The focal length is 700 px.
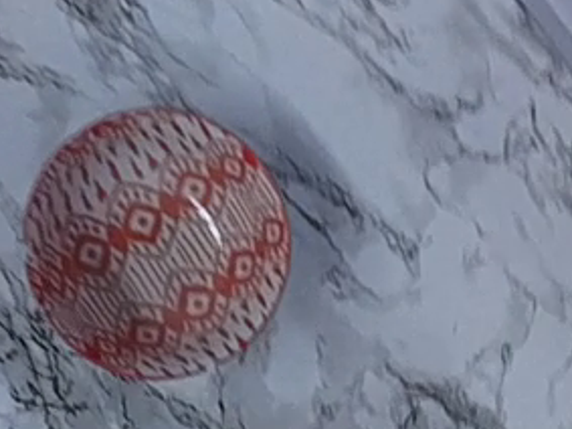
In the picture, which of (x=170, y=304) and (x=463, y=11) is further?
(x=463, y=11)

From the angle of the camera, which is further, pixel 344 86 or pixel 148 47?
pixel 344 86

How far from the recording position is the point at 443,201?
40.1 cm

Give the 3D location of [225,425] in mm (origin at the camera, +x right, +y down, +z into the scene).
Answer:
(-31, 109, 348)

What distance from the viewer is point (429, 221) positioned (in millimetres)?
397

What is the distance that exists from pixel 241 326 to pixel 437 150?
170 mm

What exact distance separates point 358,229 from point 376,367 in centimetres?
7.6

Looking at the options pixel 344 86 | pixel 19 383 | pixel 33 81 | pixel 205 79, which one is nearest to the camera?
pixel 19 383

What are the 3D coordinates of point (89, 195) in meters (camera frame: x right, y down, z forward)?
(-0.094, -0.009, 0.325)

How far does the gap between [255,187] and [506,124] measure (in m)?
0.190

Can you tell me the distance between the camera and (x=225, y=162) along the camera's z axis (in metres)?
0.323

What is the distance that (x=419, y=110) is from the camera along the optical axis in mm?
405

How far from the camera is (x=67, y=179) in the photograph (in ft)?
1.001

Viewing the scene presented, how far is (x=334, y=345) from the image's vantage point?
0.370 m

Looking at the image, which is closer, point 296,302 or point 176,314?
point 176,314

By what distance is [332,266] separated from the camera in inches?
14.80

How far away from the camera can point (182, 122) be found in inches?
12.10

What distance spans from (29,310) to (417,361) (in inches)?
8.31

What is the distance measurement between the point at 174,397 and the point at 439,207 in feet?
0.603

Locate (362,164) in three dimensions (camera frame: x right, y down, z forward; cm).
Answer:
(4.3, -2.8, 38.9)

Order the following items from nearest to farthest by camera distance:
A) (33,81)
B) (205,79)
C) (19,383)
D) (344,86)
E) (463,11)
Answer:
1. (19,383)
2. (33,81)
3. (205,79)
4. (344,86)
5. (463,11)

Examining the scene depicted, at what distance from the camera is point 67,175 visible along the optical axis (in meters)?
0.304

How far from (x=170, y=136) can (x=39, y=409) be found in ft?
0.491
